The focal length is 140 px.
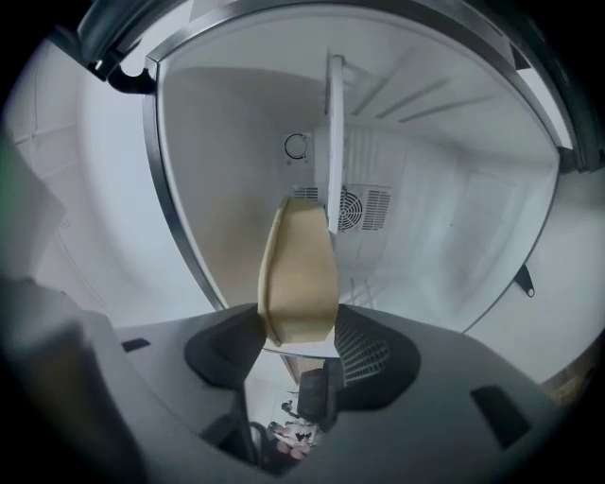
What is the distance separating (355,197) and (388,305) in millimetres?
255

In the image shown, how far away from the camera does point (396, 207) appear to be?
26.8 cm

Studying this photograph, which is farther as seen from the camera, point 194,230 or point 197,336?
point 194,230

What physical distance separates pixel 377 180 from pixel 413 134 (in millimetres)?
113

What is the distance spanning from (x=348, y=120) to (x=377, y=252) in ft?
0.96

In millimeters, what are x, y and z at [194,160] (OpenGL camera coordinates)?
(-90, 65, -92)

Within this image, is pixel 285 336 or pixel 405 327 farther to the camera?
pixel 285 336

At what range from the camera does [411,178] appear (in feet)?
0.76

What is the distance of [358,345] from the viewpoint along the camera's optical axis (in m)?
0.07

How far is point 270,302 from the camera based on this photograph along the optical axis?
0.276ft

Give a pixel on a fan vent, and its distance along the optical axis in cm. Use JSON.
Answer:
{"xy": [359, 208], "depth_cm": 28.3}

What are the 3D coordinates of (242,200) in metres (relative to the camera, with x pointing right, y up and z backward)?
(-0.078, 0.050, -0.173)

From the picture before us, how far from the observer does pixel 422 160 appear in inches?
8.19

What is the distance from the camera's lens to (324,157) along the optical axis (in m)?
0.24

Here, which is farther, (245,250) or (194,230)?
(245,250)

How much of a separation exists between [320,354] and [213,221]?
270 millimetres

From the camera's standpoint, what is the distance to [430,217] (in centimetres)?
26.1

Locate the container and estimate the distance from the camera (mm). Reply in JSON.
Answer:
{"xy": [298, 275], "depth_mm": 92}

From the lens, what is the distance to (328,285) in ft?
0.30
